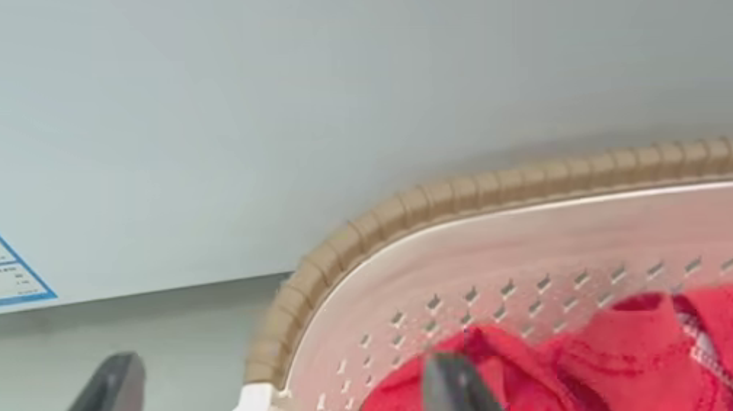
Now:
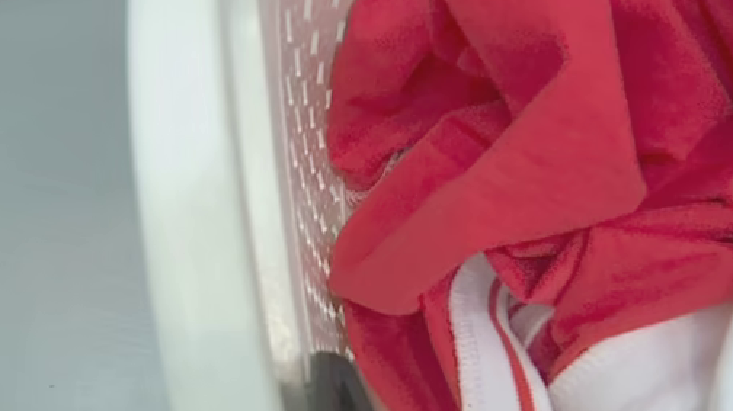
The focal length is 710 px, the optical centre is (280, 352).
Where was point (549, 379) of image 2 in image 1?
out of view
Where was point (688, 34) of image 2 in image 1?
out of view
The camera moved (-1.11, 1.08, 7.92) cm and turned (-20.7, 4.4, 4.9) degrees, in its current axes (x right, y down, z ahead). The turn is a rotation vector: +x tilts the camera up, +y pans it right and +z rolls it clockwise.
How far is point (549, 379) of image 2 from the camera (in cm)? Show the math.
In image 1: out of view, so can't triangulate
Estimated depth ≈ 17.5 cm
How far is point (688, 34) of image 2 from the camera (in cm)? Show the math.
In image 1: out of view, so can't triangulate
Estimated depth ≈ 14.2 cm
